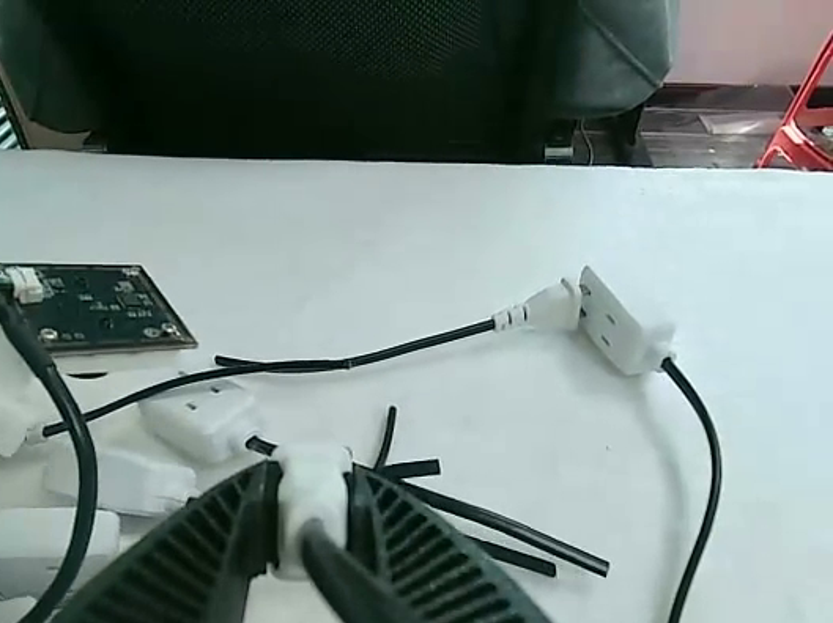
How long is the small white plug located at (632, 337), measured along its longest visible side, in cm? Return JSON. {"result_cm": 5.2}
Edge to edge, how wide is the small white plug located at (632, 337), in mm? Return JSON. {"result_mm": 29}
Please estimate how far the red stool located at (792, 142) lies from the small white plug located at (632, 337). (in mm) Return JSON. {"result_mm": 1398}
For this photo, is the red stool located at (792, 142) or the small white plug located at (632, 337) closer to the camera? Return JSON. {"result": "small white plug"}
